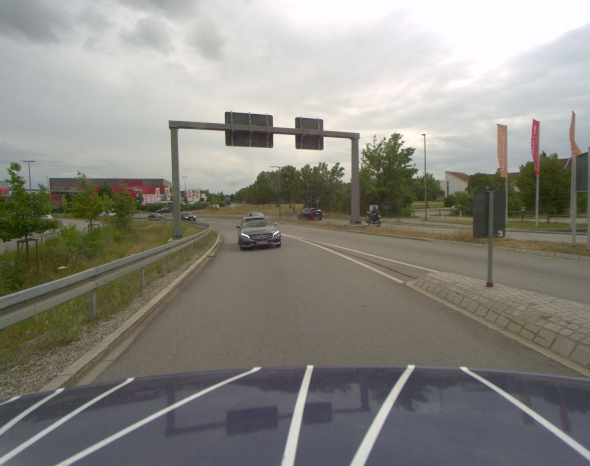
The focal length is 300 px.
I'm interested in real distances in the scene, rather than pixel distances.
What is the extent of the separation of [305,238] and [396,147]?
76.8ft

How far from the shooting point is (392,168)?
1380 inches

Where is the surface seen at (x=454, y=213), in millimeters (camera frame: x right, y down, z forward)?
(22115, -2667, 39975)

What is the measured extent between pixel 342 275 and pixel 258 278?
86.1 inches

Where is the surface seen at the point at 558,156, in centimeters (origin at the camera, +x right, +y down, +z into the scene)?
(3645, -1054, 3873)

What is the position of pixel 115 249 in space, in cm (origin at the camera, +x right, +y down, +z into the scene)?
(-1557, 137, 2725)

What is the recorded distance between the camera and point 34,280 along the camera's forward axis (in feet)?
52.1

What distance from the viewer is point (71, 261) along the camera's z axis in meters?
19.0

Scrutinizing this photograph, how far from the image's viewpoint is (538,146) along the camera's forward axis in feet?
68.1

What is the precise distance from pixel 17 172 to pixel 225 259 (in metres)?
13.3

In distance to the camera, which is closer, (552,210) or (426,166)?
(426,166)

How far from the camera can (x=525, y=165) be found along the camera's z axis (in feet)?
136

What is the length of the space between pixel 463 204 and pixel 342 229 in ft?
91.2

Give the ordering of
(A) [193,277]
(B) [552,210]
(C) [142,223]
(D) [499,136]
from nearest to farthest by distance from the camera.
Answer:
1. (A) [193,277]
2. (D) [499,136]
3. (B) [552,210]
4. (C) [142,223]

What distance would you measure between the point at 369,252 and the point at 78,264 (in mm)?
18541

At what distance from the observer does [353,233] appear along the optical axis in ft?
61.0

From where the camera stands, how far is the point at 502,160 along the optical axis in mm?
22015

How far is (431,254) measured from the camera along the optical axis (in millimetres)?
9818

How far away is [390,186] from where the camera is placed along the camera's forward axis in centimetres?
3585

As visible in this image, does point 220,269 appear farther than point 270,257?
No

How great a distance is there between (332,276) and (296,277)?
36.1 inches

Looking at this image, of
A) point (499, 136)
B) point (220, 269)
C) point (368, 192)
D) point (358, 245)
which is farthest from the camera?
point (368, 192)

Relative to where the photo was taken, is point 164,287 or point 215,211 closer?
point 164,287
